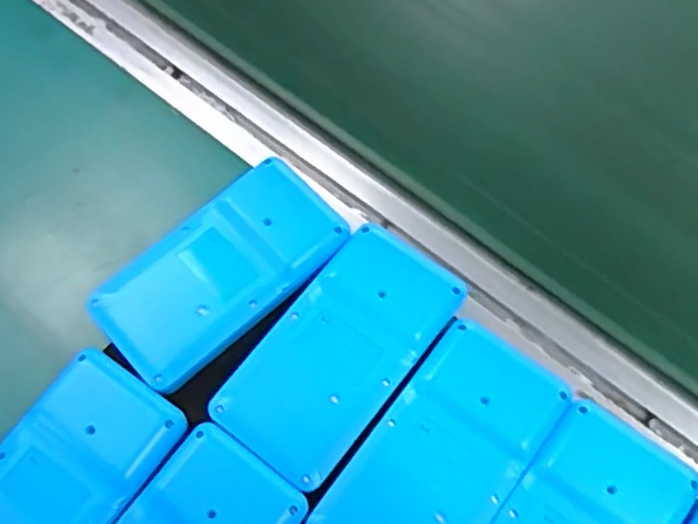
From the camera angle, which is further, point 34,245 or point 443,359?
point 34,245

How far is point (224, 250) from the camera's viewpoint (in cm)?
39.3

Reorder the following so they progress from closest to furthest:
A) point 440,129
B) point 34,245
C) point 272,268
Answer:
1. point 272,268
2. point 34,245
3. point 440,129

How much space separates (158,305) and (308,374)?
0.292ft

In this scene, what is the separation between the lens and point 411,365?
1.212 ft

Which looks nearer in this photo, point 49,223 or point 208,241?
point 208,241

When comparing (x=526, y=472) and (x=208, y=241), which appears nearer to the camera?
(x=526, y=472)

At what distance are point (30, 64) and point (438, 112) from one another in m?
0.295

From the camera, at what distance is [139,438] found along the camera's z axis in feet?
1.145

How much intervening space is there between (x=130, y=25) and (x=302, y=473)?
340 millimetres

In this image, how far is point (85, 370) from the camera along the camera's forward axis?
14.43 inches

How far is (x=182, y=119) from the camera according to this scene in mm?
479

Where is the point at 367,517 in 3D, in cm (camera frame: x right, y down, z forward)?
(0.9, 12.3, 33.8)

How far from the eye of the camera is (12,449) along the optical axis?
0.348 metres

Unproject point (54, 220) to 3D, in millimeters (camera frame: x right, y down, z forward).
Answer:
(-200, -28, 487)

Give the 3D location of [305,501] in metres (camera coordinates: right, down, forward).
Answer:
(-0.021, 0.116, 0.340)

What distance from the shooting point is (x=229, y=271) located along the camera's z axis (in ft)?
1.275

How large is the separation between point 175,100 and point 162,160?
39 mm

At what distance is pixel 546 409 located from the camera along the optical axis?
1.166ft

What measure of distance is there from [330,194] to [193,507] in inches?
8.08

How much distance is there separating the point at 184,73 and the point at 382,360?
0.825 feet

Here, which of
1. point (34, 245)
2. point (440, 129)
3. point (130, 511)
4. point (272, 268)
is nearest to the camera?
point (130, 511)

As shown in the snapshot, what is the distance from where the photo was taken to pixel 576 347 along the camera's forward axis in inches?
16.12
